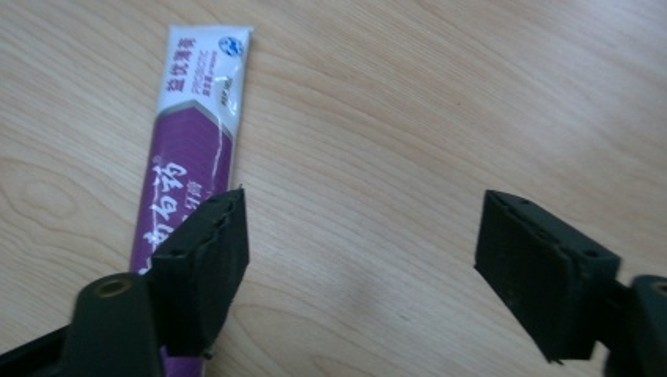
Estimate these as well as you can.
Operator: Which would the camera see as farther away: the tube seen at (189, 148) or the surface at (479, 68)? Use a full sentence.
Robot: In terms of distance to the camera, between the tube seen at (189, 148) and the surface at (479, 68) the larger belongs to the surface at (479, 68).
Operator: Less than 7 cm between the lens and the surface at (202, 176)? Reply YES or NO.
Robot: NO
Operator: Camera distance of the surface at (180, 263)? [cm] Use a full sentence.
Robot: From the lens, the surface at (180, 263) is about 6.3 cm away.
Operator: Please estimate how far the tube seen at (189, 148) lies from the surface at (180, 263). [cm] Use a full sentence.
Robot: The distance of the tube seen at (189, 148) from the surface at (180, 263) is about 9.4 cm.
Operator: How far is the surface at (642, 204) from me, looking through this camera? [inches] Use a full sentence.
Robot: From where the picture was taken, the surface at (642, 204) is about 7.9 in away.
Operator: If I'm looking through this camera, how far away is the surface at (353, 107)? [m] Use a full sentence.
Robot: Looking through the camera, the surface at (353, 107) is about 0.192 m away.
